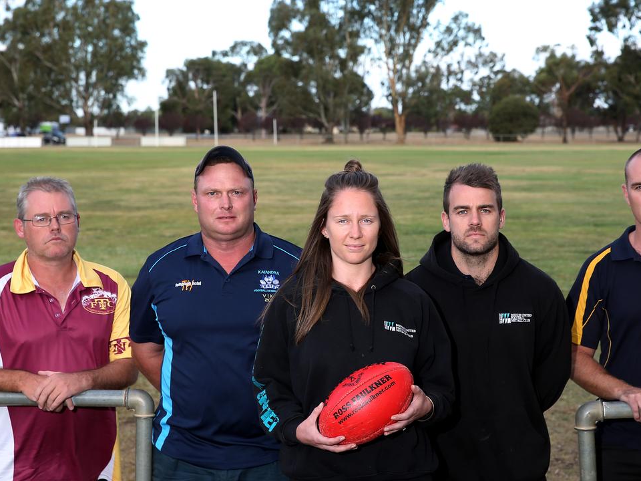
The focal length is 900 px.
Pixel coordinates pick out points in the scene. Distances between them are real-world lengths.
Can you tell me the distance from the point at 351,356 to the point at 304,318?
0.75 feet

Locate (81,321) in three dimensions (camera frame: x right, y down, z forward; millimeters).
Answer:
(-1116, 375, 4261)

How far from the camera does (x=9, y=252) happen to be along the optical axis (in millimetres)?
16551

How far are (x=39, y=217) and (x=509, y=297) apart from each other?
7.15 ft

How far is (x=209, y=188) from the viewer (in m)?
4.17

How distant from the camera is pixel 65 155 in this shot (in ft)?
205

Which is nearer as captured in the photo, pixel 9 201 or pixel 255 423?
pixel 255 423

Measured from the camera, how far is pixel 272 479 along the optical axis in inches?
156

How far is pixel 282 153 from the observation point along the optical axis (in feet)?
215

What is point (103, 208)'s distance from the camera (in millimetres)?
24483

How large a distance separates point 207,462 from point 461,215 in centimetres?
154

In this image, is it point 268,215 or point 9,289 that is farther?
point 268,215

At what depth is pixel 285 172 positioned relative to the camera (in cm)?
4054

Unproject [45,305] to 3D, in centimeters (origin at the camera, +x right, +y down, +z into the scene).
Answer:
(-128, 30, 426)

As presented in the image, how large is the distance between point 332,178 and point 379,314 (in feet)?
1.93

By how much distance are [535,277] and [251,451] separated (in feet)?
4.78

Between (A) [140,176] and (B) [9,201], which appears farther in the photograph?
(A) [140,176]

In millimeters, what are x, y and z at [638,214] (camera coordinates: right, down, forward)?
(1505, -122, 4235)

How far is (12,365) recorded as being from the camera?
417 cm

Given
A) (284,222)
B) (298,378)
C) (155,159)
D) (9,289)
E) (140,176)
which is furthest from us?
(155,159)

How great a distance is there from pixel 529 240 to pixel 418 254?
116 inches

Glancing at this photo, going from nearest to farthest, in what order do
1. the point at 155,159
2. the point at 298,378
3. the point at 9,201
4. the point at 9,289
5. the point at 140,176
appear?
the point at 298,378
the point at 9,289
the point at 9,201
the point at 140,176
the point at 155,159

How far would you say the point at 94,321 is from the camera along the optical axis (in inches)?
169
